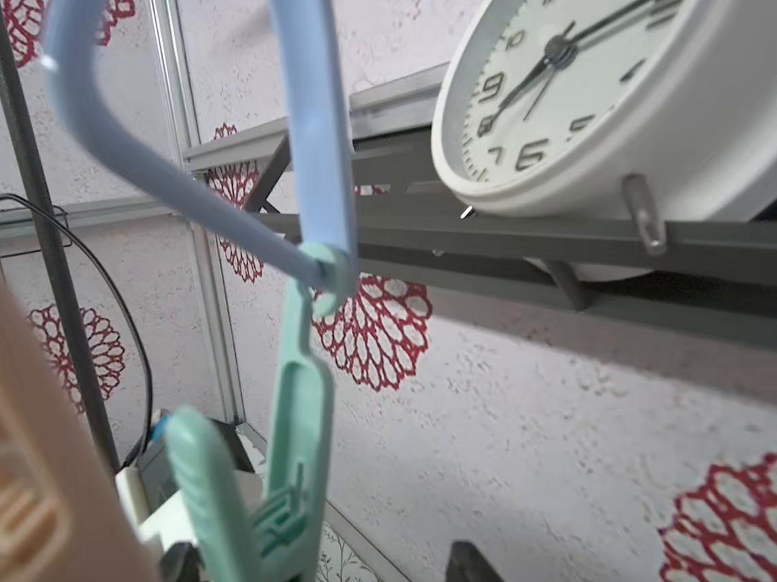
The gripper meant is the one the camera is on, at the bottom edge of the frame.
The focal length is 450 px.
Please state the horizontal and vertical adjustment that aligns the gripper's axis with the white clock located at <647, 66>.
Right 7.3 cm, then up 8.8 cm.
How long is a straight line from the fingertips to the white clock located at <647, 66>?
12.6 cm.
